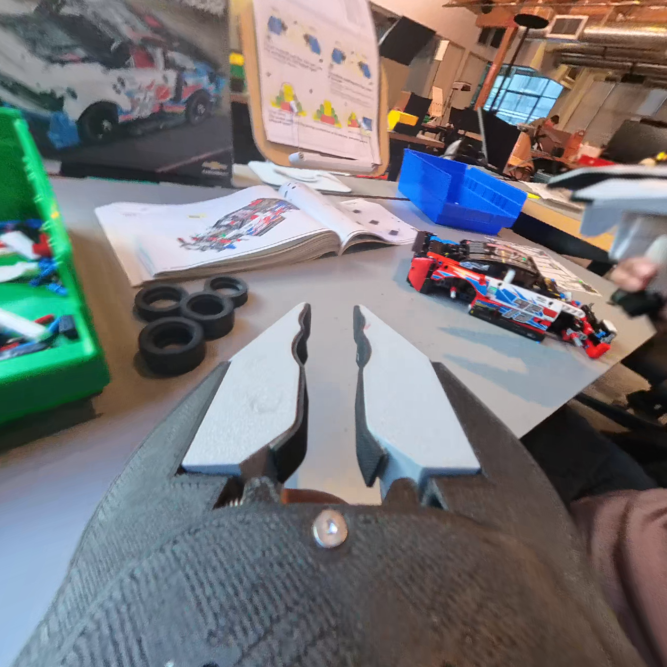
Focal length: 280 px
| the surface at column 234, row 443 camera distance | 7 centimeters |
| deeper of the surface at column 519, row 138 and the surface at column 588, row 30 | the surface at column 588, row 30 |
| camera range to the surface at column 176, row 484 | 6 centimeters |
